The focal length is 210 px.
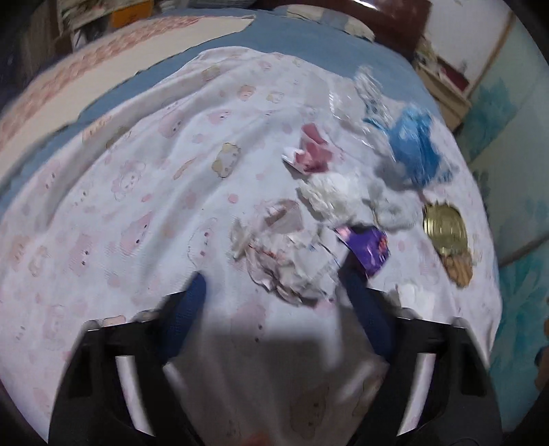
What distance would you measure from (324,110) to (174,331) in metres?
0.272

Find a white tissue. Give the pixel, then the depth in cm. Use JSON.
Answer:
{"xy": [329, 195], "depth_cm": 15.5}

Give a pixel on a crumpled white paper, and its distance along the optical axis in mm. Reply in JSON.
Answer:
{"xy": [291, 271], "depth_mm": 119}

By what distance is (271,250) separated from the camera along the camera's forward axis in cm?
12.7

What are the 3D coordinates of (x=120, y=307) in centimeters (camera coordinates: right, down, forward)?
(-9.6, 5.6, 9.8)

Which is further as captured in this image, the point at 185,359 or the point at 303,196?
the point at 303,196

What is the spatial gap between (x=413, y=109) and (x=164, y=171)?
0.766 ft

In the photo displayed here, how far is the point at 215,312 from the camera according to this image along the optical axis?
10.8cm

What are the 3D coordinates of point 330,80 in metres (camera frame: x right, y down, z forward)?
(0.103, -0.252, 0.312)

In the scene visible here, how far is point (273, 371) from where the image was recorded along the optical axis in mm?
93

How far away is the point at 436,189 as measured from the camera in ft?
0.645

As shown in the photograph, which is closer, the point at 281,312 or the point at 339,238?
the point at 281,312

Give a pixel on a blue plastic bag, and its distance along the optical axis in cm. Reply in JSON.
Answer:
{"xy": [415, 147], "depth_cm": 15.0}

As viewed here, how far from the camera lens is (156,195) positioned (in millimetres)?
142

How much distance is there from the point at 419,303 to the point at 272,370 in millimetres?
117

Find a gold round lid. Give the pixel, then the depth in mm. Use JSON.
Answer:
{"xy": [446, 229], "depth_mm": 149}

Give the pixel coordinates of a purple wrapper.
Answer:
(371, 250)

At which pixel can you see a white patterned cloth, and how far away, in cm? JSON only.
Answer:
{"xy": [137, 212], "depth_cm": 13.2}

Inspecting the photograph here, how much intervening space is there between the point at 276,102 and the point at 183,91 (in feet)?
0.373

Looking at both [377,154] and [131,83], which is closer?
[377,154]

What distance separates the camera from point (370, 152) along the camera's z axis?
0.697 feet

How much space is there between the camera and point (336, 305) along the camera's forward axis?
12.1cm

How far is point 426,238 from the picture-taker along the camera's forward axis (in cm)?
15.4
